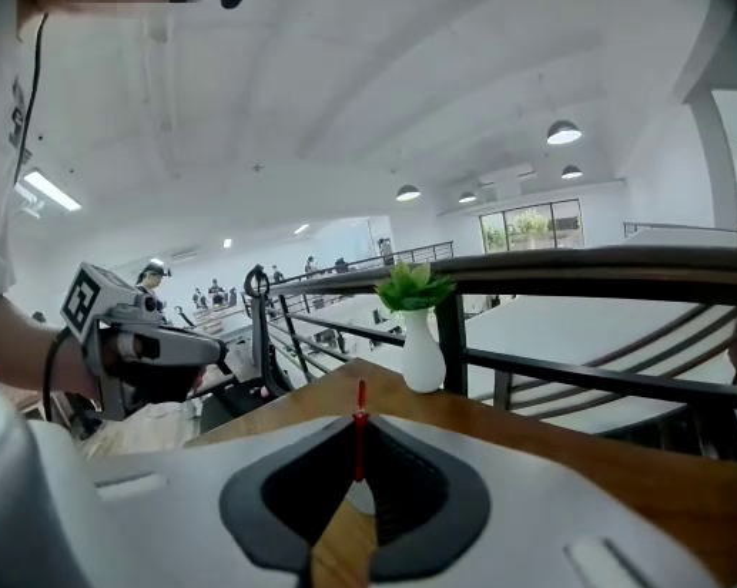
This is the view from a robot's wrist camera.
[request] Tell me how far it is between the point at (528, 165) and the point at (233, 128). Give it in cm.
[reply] 708.1 cm
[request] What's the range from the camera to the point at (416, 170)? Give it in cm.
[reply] 615.9 cm
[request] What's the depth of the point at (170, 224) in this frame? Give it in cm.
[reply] 350.2 cm
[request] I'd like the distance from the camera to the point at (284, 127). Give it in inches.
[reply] 133.0 in
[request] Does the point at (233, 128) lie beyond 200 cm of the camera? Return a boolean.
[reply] true
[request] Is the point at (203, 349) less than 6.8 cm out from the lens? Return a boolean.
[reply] false
